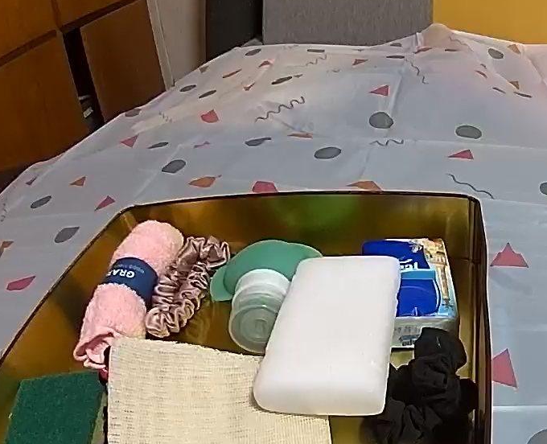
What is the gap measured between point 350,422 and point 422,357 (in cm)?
5.5

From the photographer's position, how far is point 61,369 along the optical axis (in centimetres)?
31.6

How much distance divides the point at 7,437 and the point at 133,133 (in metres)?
0.538

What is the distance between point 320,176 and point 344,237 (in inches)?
5.15

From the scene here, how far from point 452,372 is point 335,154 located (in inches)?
12.79

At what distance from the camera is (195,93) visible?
2.776 ft

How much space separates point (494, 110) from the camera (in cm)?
57.0

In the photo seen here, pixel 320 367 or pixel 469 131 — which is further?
pixel 469 131

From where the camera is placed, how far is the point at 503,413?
21.7 centimetres

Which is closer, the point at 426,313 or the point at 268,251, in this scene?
the point at 426,313

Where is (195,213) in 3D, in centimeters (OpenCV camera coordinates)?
(-6.0, -0.8, 37.5)

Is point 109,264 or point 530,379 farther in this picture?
point 109,264

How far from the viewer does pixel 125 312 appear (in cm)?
29.7

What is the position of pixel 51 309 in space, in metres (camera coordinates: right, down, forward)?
(-0.157, 0.051, 0.315)

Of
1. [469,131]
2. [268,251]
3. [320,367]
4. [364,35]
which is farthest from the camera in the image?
[364,35]

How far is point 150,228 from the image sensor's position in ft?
1.189

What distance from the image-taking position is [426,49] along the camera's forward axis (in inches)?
30.98

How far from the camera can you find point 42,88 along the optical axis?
1.107 metres

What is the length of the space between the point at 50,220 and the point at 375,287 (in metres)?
0.435

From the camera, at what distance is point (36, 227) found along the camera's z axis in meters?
0.538

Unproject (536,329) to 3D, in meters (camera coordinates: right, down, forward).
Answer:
(0.154, 0.061, 0.258)

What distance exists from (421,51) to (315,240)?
559mm

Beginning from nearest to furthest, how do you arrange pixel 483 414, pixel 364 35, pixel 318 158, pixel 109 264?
pixel 483 414 < pixel 109 264 < pixel 318 158 < pixel 364 35
